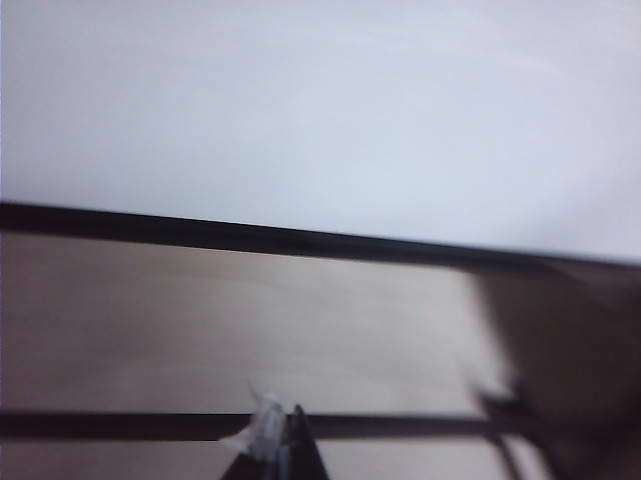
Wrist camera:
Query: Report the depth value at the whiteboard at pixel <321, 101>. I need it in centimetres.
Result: 38.5 centimetres
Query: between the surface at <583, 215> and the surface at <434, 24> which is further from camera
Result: the surface at <583, 215>
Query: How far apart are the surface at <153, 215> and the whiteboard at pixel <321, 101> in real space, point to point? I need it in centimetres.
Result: 19.4 centimetres
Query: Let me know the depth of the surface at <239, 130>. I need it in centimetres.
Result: 39.3 centimetres
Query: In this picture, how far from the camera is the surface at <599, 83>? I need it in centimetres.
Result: 40.8 centimetres
